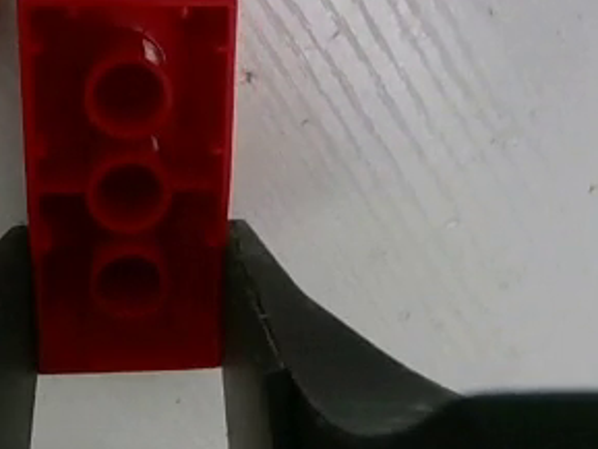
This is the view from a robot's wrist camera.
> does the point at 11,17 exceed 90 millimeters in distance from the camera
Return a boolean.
true
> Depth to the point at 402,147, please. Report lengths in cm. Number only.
16.0
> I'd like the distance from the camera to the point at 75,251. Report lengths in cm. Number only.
12.9
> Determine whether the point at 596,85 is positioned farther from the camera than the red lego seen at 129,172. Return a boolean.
true
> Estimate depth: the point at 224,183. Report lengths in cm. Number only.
12.9
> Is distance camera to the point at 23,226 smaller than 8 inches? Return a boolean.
true
